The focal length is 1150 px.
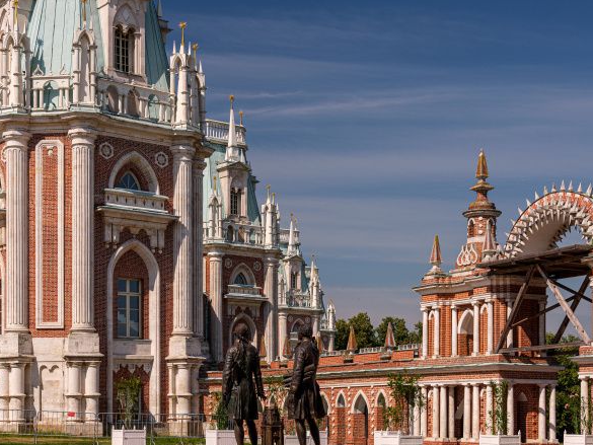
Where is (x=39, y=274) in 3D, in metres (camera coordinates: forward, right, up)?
(54.06, -12.08, -2.42)

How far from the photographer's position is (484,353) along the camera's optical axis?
49.9 metres

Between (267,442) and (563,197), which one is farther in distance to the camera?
(563,197)

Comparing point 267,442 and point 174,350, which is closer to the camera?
point 267,442

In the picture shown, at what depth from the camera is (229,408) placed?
84.3 feet

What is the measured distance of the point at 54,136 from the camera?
181 ft

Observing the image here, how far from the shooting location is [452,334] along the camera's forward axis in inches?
2069

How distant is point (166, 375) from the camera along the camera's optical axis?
2275 inches

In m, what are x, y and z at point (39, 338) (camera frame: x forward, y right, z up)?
(53.91, -12.04, -5.40)

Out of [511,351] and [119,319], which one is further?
[119,319]

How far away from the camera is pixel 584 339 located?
4396 cm

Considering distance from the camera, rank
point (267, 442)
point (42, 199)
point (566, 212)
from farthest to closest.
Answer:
point (42, 199) → point (566, 212) → point (267, 442)

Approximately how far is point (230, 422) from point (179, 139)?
28.5m

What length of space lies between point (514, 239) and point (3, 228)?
2476 cm

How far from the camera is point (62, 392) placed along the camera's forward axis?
2104 inches

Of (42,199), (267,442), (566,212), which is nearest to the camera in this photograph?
(267,442)

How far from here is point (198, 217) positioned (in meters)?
59.9

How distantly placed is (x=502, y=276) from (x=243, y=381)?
2596 cm

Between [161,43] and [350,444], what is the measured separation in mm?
23380

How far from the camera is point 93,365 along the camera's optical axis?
5354 centimetres

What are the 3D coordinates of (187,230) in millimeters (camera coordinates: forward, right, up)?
(58558, -5560, -411)

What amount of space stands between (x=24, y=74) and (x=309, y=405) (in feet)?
115

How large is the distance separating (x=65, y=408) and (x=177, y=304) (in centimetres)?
813
